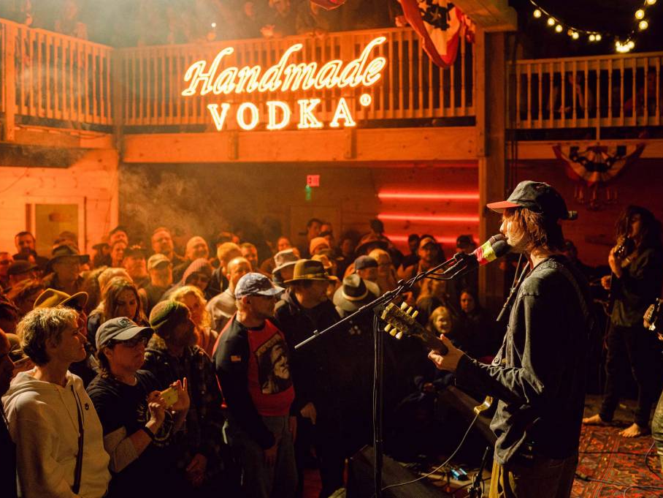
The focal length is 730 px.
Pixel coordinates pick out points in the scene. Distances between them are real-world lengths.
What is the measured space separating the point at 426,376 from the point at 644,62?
6022mm

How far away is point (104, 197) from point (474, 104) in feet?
24.0

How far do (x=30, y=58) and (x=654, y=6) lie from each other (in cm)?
914

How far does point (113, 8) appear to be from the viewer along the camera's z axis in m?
14.1

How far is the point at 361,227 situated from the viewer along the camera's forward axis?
51.5 ft

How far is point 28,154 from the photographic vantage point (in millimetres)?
12071

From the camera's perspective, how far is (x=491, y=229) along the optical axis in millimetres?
10717

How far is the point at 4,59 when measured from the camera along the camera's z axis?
11054 mm

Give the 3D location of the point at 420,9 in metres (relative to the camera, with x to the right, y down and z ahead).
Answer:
(1.25, -3.33, 10.25)

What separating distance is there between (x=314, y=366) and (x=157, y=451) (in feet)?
6.16

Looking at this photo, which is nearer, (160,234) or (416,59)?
(160,234)

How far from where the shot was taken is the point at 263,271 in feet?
33.8

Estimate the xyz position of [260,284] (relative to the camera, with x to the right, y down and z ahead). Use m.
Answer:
(-0.47, 0.23, 4.90)

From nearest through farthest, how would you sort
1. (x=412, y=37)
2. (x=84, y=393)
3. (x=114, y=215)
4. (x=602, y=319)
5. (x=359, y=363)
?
(x=84, y=393)
(x=359, y=363)
(x=602, y=319)
(x=412, y=37)
(x=114, y=215)

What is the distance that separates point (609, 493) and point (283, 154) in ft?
26.0

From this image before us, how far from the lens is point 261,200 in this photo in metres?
16.4

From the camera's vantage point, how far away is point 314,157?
12.1 metres

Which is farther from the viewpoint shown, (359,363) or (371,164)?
(371,164)

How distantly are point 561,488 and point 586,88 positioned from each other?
327 inches

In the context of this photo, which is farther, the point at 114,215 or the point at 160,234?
the point at 114,215

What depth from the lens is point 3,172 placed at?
1360cm

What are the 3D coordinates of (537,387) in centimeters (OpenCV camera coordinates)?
(82, 55, 293)

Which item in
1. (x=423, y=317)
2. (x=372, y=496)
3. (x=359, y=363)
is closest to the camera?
(x=372, y=496)
